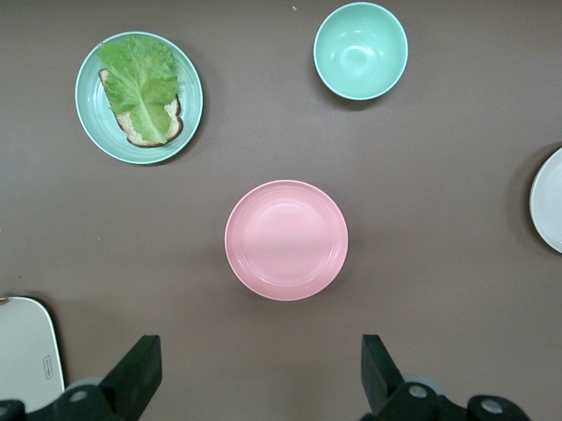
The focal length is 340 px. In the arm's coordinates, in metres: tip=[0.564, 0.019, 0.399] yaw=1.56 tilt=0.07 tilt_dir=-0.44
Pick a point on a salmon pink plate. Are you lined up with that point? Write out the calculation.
Salmon pink plate: pixel (286, 239)
Going straight down, the gripper lands at: (284, 215)
Gap right in the image ≈ 0.003 m
Gap up in the image ≈ -0.040 m
Image right, in the arm's axes = (cos(yaw), sin(yaw)) = (cos(1.56), sin(1.56)) = (0.011, 1.000)
Image up, in the arm's axes = (-sin(yaw), cos(yaw)) = (-1.000, 0.011)
Move = gap right · image right + gap up · image up = 0.003 · (0.011, 1.000) + (-0.040) · (-1.000, 0.011) = (0.040, 0.003) m
Target = tip + move = (0.564, 0.019) + (0.040, 0.003) = (0.604, 0.022) m
Distance to move = √(0.040² + 0.003²) = 0.040 m
Lined up (within 0.02 m)? 0.040 ≥ 0.02, so no
